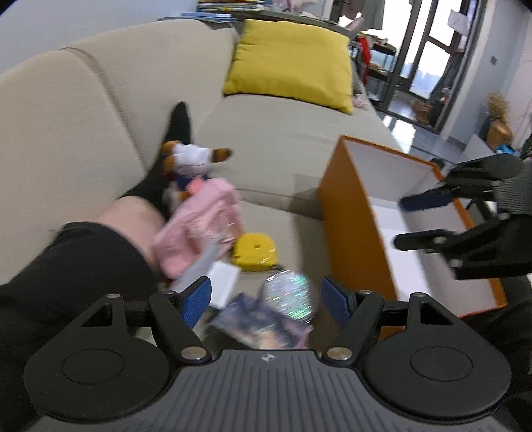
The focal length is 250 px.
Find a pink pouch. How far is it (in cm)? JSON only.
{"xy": [211, 212], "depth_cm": 26.8}
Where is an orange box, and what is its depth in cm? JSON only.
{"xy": [361, 228], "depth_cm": 26.6}
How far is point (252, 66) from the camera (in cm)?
71.9
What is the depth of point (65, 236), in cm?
18.6
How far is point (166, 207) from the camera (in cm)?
31.5
